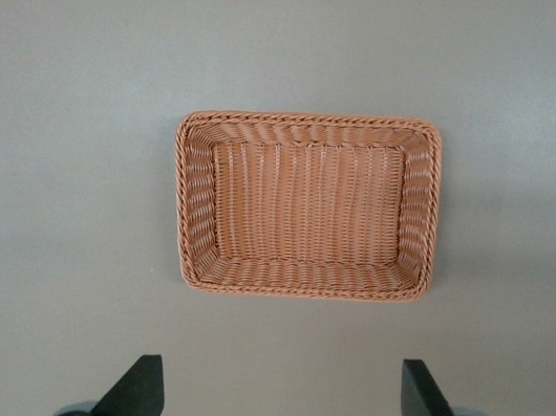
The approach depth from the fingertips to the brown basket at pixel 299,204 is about 44 centimeters.
